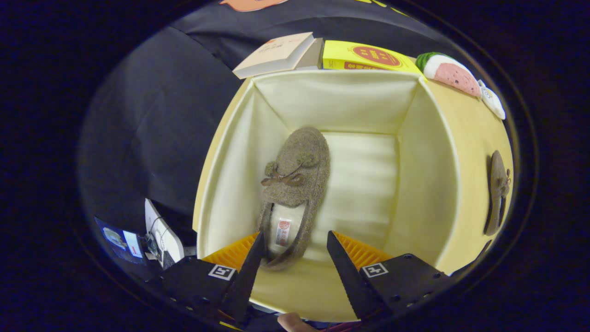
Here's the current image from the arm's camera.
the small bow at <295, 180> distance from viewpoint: 0.180 m.
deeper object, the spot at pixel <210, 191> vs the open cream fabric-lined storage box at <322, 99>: The open cream fabric-lined storage box at <322, 99>.
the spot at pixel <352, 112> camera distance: 0.172 m.
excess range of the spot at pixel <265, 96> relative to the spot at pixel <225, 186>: 0.039 m.
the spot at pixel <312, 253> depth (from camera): 0.196 m.
